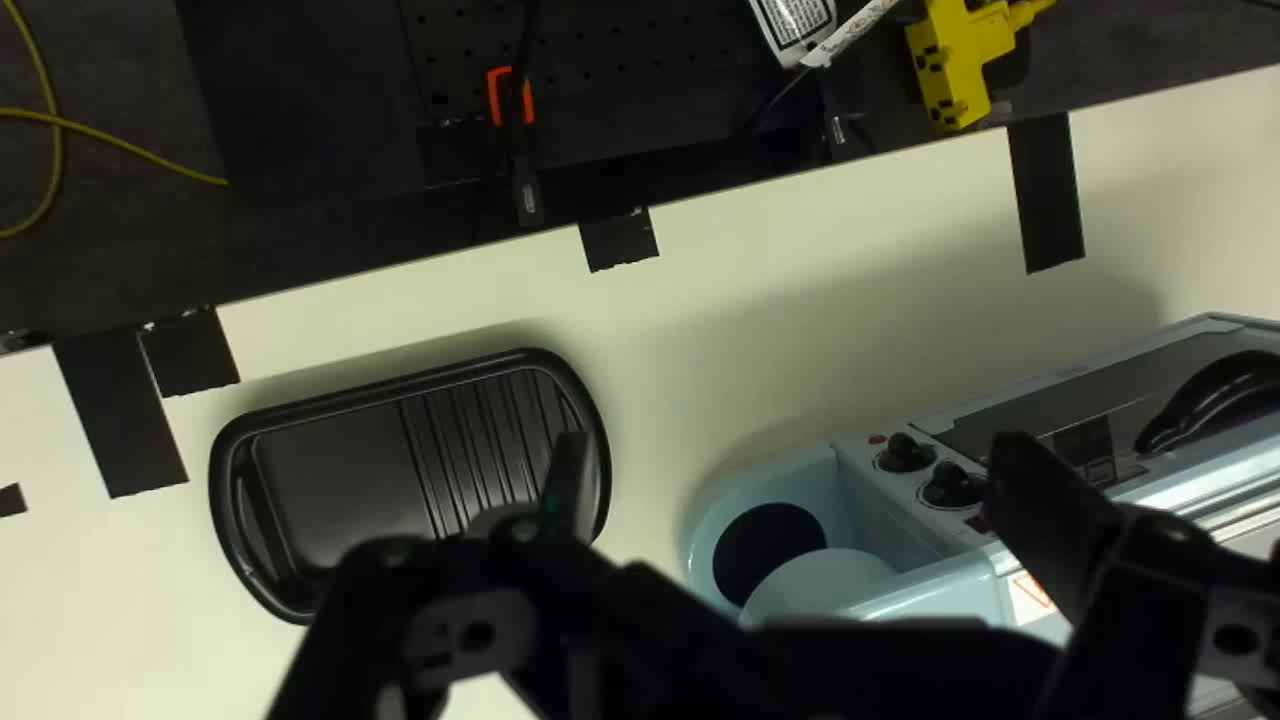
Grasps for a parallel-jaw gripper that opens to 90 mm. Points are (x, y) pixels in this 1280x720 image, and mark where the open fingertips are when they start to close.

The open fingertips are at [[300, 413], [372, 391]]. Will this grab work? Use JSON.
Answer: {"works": false, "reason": "too_narrow"}

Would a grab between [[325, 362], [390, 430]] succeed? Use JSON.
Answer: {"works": true}

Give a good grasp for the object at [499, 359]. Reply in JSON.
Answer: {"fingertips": [[332, 372], [375, 423]]}

